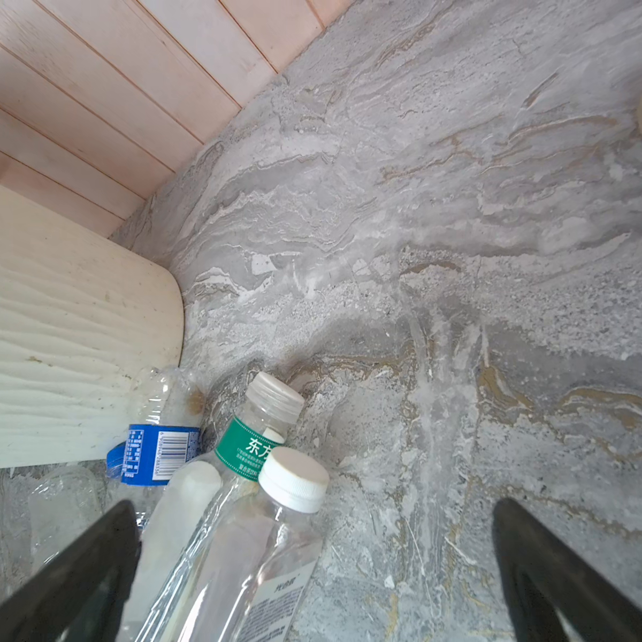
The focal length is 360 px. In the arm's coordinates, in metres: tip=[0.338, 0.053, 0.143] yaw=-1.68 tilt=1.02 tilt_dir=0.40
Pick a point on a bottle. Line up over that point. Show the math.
Bottle: at (240, 605)
Spot straight below the gripper: (459, 491)
Gap right in the image ≈ -0.097 m
Gap up in the image ≈ -0.049 m
Image right, in the arm's axes = (cos(yaw), sin(yaw)) = (cos(-1.68), sin(-1.68)) = (-0.109, -0.994)
Image up, in the arm's axes = (-sin(yaw), cos(yaw)) = (0.994, -0.109)
Move = gap right * image right + gap up * image up = -0.097 * (-0.109, -0.994) + (-0.049) * (0.994, -0.109) = (-0.038, 0.102) m
Target = tip + move = (0.338, 0.053) + (-0.038, 0.102) = (0.300, 0.155) m
Distance to move = sqrt((-0.038)^2 + 0.102^2) = 0.109 m
Lined up before moving (within 0.02 m)? 0.109 >= 0.02, so no
